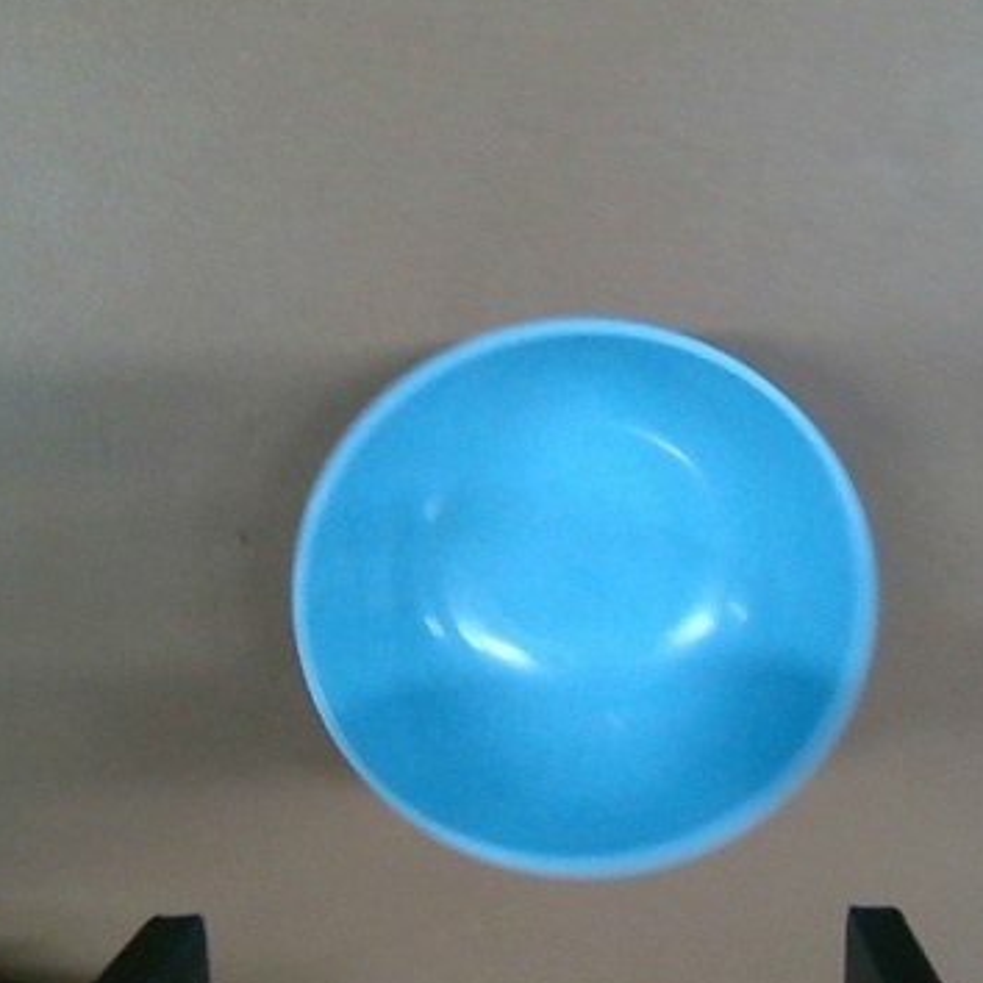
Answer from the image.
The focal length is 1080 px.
* **the blue bowl located at <587, 567> forward distance from tips along the gripper's axis:** 13.4 centimetres.
* **gripper lateral delta to the blue bowl located at <587, 567>:** 0.7 centimetres to the right.
